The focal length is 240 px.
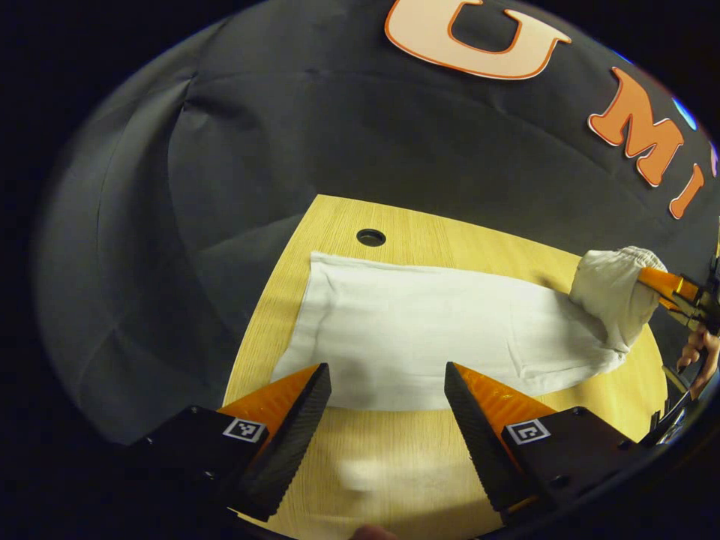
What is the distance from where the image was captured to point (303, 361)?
10.05 inches

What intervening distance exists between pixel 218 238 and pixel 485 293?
1.770ft

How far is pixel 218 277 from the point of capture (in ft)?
1.602

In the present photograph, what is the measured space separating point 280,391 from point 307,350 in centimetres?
16.2

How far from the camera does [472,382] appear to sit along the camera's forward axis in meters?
0.110

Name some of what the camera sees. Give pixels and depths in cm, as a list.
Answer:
- trousers (427, 330): 31.0 cm

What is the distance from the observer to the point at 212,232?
1.418 ft

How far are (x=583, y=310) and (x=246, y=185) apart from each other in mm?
786

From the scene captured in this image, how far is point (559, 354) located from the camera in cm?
27.8

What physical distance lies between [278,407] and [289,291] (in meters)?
0.260

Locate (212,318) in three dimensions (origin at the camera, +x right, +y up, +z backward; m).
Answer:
(-0.387, -0.136, -0.529)

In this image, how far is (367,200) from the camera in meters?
0.543

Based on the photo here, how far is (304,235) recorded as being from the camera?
0.451 meters

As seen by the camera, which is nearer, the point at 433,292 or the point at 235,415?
the point at 235,415

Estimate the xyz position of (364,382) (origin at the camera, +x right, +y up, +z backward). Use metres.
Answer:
(0.002, -0.145, -0.245)

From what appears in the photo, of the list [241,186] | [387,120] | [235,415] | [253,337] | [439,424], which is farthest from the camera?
[241,186]

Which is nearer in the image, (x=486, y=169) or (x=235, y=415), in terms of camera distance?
(x=235, y=415)

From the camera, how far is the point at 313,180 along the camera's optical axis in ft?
1.599
